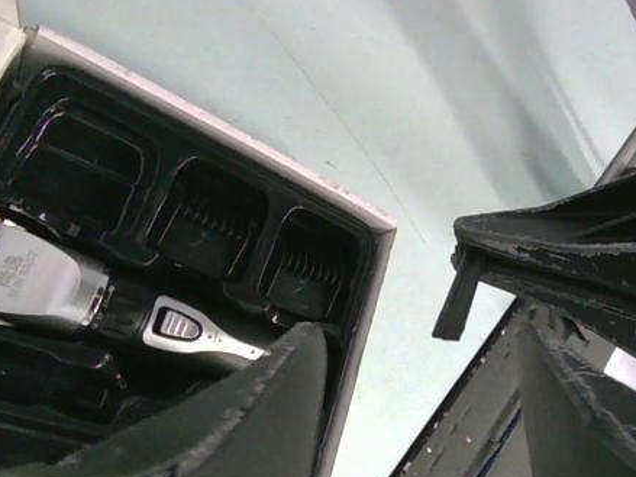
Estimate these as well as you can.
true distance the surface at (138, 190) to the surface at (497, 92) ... 33.5 cm.
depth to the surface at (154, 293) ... 31.1 cm.
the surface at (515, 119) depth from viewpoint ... 53.3 cm.
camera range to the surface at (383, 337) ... 43.0 cm.
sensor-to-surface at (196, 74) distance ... 39.1 cm.
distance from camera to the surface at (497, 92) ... 52.6 cm.
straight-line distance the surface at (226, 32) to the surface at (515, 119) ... 26.3 cm.
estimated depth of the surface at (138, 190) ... 31.7 cm.
